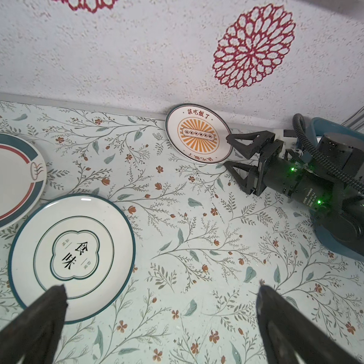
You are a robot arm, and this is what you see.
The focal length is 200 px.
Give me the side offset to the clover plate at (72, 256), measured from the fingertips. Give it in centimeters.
For the clover plate at (72, 256): 13.5 cm left.

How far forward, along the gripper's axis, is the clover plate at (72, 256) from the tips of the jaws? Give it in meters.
Around 0.176 m to go.

